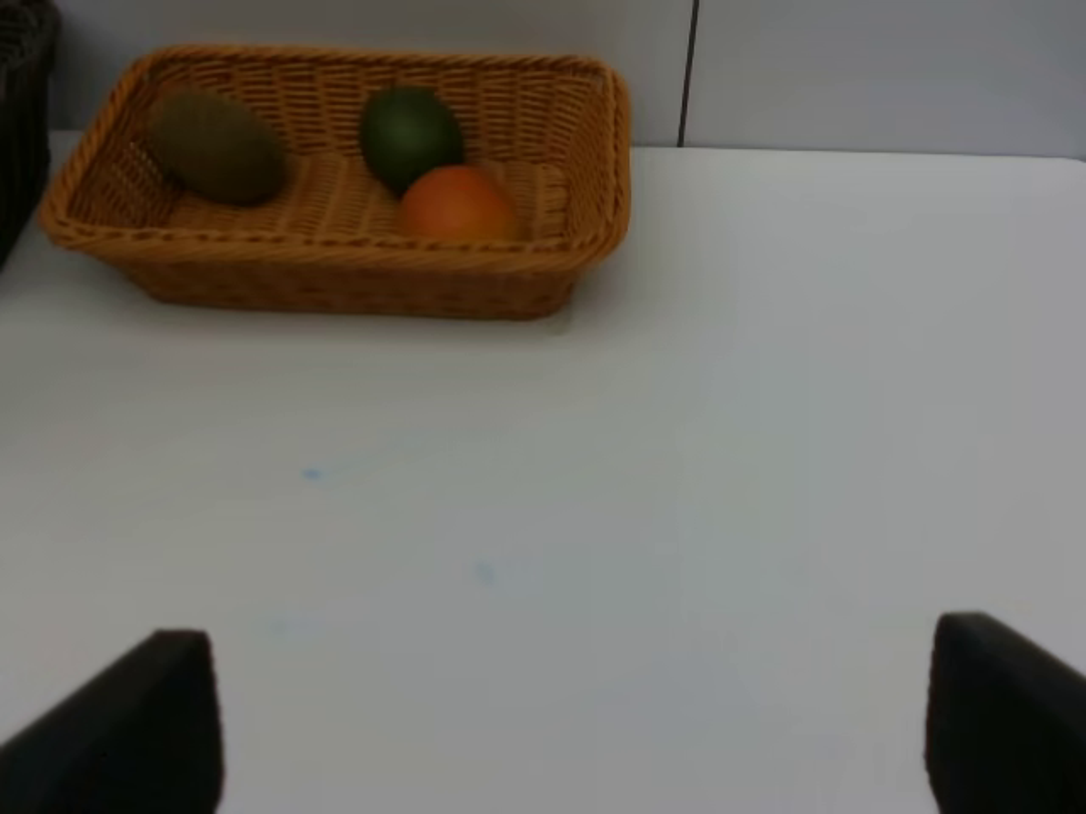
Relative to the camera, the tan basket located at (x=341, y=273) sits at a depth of 51.8 centimetres.
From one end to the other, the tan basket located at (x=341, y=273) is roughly 29.7 centimetres.
